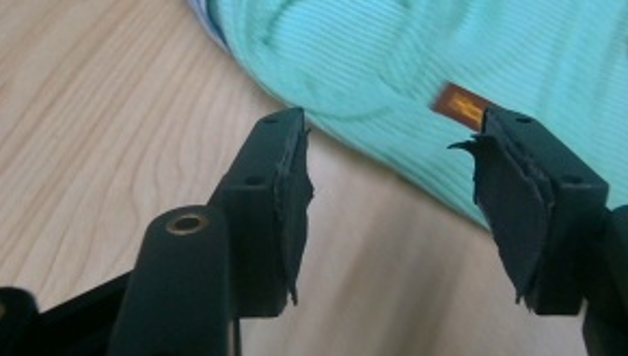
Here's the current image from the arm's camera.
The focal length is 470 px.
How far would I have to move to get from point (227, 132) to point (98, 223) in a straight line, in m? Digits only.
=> 0.047
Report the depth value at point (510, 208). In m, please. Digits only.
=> 0.086
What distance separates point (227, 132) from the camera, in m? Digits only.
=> 0.154
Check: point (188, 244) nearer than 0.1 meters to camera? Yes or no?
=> yes
